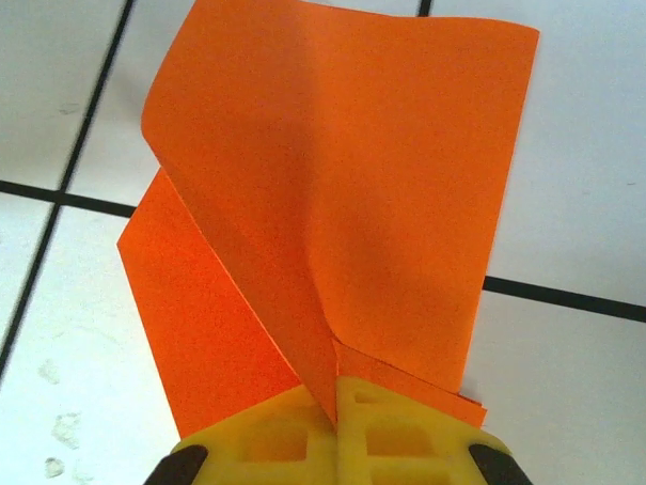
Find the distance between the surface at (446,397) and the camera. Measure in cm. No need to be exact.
roughly 10 cm
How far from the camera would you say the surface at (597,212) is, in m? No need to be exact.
roughly 0.11 m
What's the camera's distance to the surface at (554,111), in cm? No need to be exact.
roughly 12 cm
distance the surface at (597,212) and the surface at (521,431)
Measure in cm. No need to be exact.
roughly 6 cm
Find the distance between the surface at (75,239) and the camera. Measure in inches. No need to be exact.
roughly 5 in
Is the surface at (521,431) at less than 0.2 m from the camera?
yes
